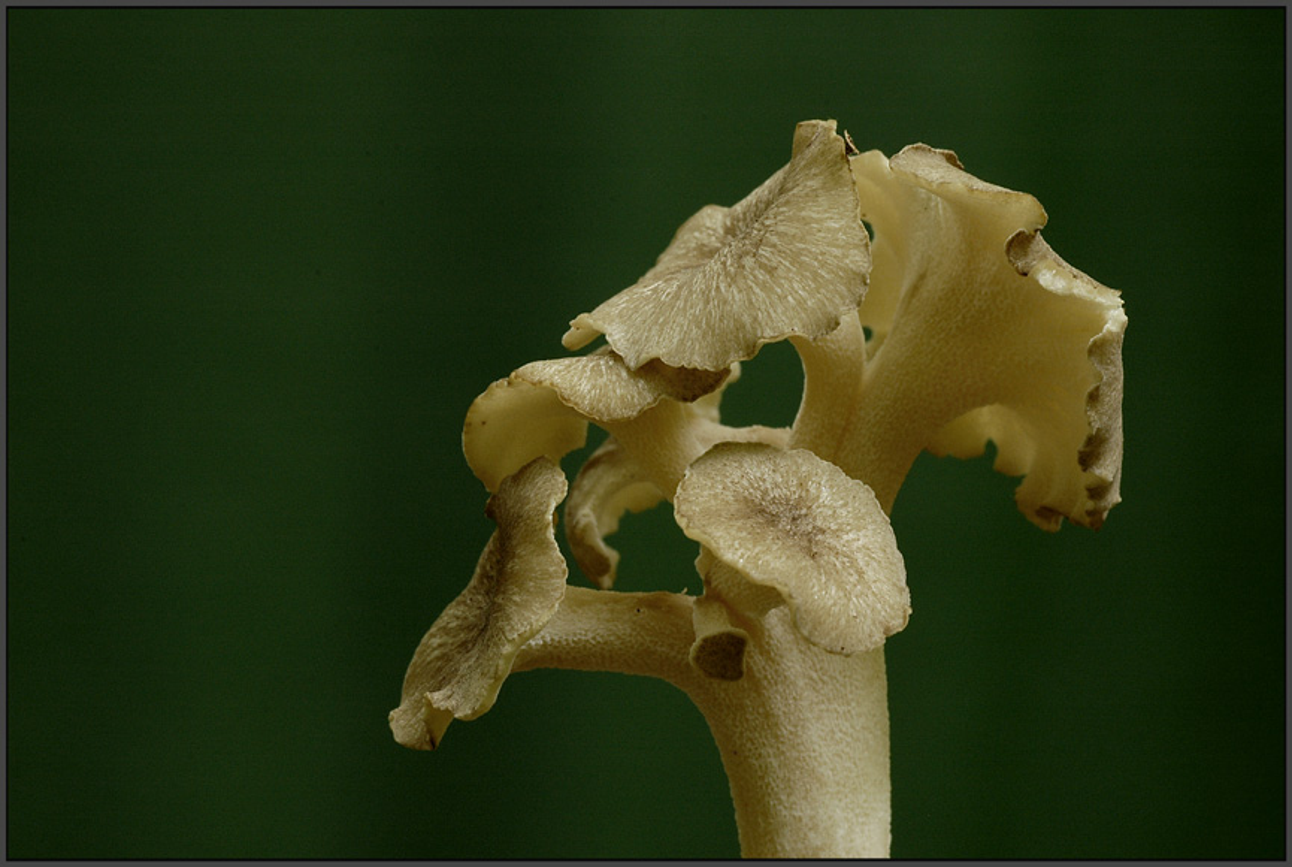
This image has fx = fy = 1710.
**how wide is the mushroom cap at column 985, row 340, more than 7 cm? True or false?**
False

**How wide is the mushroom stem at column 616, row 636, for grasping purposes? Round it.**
1 cm

